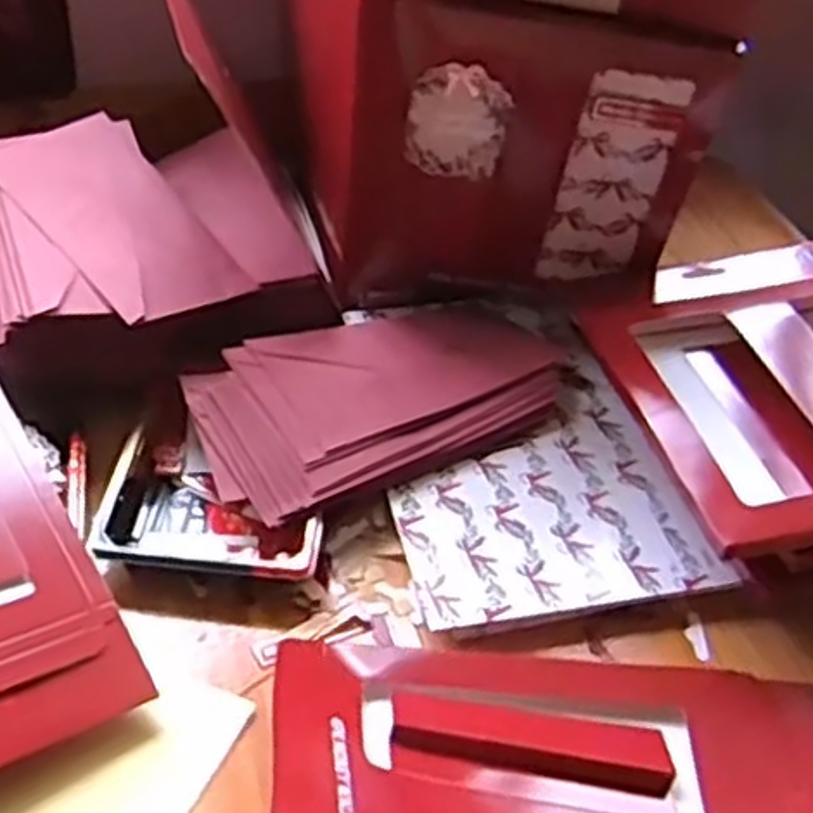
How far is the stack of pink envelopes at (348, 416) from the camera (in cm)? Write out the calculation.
Endpoints: (211, 476), (557, 348)
Actual span: about 21.4 cm
Span in pixels = sqrt((557 - 211)^2 + (476 - 348)^2) = 369 px
Focal length: about 1060 px
Depth = focal length * actual span / span in pixels = 1060 * 21.4 / 369 = 61.5 cm
